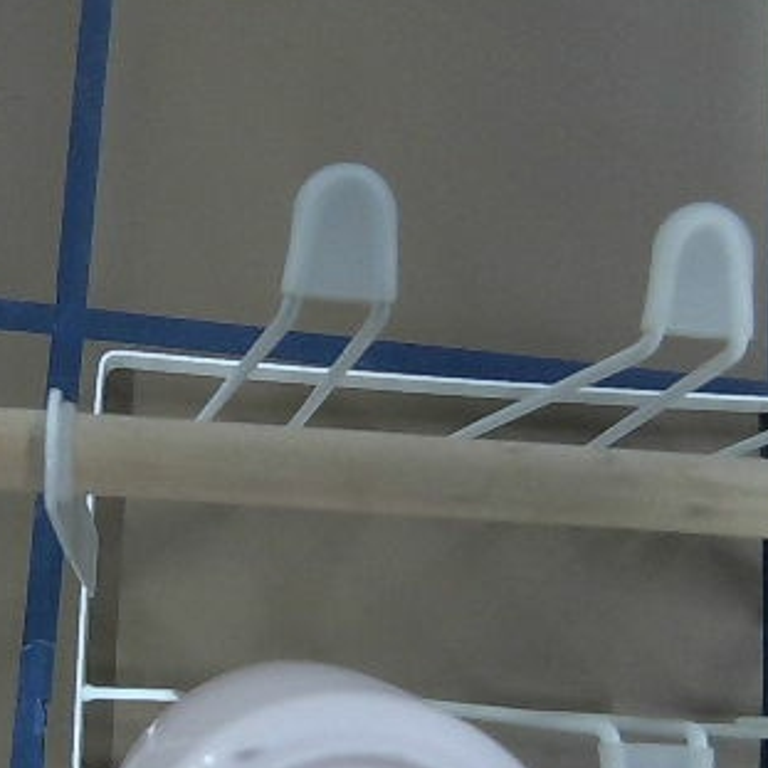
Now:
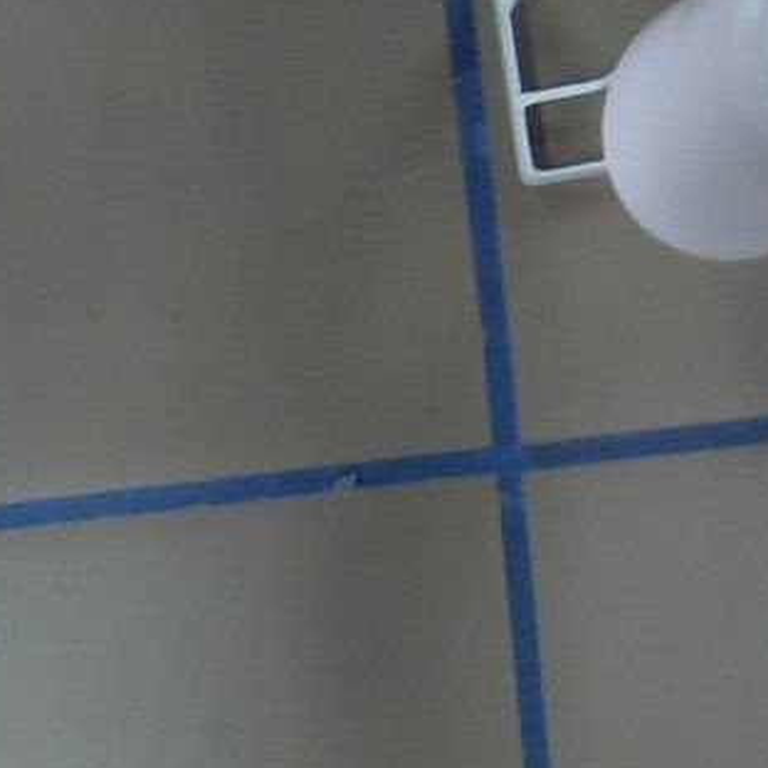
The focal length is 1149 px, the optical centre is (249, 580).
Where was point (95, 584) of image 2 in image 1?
out of view
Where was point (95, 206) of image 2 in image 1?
out of view
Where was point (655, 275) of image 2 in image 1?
out of view
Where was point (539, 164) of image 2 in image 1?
out of view
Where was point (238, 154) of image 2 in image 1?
out of view
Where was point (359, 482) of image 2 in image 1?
out of view
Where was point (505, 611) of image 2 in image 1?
out of view
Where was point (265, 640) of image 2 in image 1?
out of view
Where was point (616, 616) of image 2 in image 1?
out of view
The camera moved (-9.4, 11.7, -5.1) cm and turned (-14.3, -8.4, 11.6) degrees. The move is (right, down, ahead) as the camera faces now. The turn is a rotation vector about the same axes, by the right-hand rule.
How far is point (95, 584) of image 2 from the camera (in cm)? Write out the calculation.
Same point in image 1: out of view, so can't triangulate
Depth by eye: about 43.8 cm
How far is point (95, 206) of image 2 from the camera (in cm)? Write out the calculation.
Same point in image 1: out of view, so can't triangulate
Depth by eye: about 41.8 cm
